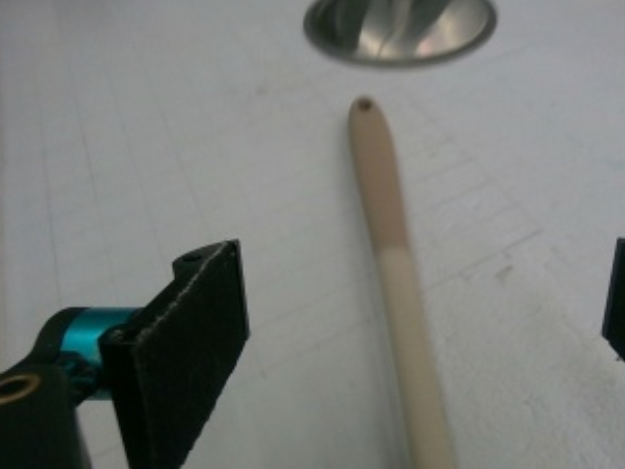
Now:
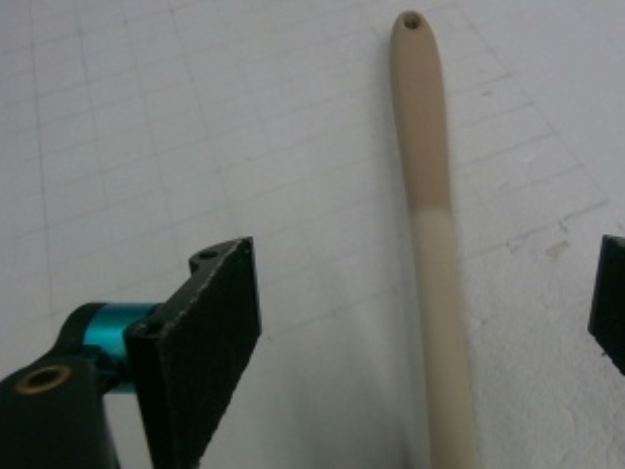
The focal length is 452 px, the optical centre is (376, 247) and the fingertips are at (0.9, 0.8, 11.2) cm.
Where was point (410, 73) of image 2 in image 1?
[366, 145]
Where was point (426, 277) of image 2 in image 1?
[393, 306]
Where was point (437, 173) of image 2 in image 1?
[395, 221]
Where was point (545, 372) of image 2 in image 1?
[503, 376]
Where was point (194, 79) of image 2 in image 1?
[184, 167]
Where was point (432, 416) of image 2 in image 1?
[408, 420]
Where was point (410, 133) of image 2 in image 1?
[370, 192]
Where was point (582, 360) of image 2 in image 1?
[534, 361]
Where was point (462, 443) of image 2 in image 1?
[435, 440]
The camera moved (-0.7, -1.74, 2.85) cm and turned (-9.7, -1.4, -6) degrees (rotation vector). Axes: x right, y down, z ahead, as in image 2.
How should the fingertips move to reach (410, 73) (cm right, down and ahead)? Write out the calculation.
Same point in image 1: (366, 145)
Lens distortion: small
Without the rotation = (366, 145) rotated by (9.7, 1.4, 6) degrees = (392, 61)
Disparity in x = 392 - 410 = -18 px
Pixels from centre = 392 - 376 = 16 px
Depth = (focal length × move right - pixels from centre × move ahead) / disparity = (452 × (-0.7) - 16 × 2.85) / (-18) = (-316.4 - 45.6) / (-18) = -362 / (-18) = 20.1 cm
Right of the camera = (x - centre x) × depth / focal length = (410 - 376) × 20.1 / 452 = 1.5 cm
Down from the camera = (y - centre y) × depth / focal length = (73 - 247) × 20.1 / 452 = -7.7 cm
Offset = (right, down, depth) - fingertips = (1.5, -7.7, 20.1) - (0.9, 0.8, 11.2) = (0.6, -8.5, 8.9) cm
Between the fingers? no
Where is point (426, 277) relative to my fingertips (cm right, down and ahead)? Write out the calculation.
Same point in image 1: (393, 306)
Lens distortion: small
Without the rotation = (393, 306) rotated by (9.7, 1.4, 6) degrees = (402, 231)
Disparity in y = 231 - 277 = -46 px
Pixels from centre = 231 - 247 = -16 px
Depth = (focal length × move down - pixels from centre × move ahead) / disparity = (452 × (-1.74) - (-16) × 2.85) / (-46) = (-786.48 - (-45.6)) / (-46) = -740.88 / (-46) = 16.1 cm
Right of the camera = (x - centre x) × depth / focal length = (426 - 376) × 16.1 / 452 = 1.8 cm
Down from the camera = (y - centre y) × depth / focal length = (277 - 247) × 16.1 / 452 = 1.1 cm
Offset = (right, down, depth) - fingertips = (1.8, 1.1, 16.1) - (0.9, 0.8, 11.2) = (0.9, 0.3, 4.9) cm
Between the fingers? no
